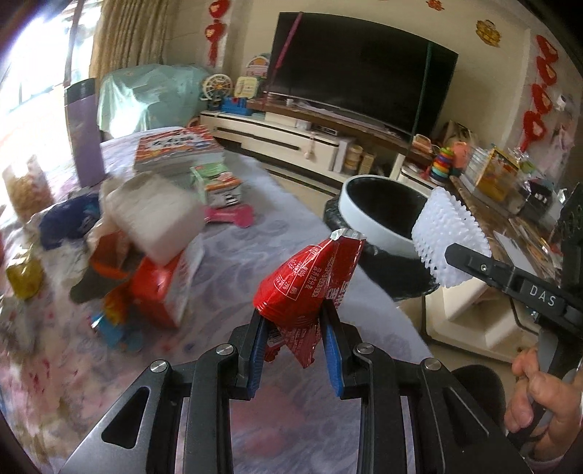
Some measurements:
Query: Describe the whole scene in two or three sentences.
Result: A table in a living room is covered with a patterned cloth and scattered with crumpled wrappers, packages and other litter. A black gripper in front holds a crumpled red item, while another gripper at the right holds a crumpled white one near a bin. A large television and red hanging decorations are in the background.
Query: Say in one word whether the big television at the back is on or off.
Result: Off
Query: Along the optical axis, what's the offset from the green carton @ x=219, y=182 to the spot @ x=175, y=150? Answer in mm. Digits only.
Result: 54
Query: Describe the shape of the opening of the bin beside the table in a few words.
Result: Round, with a wide rim
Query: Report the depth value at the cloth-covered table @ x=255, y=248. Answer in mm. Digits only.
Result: 221
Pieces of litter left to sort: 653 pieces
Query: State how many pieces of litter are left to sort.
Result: There are 653 pieces of litter left to sort.
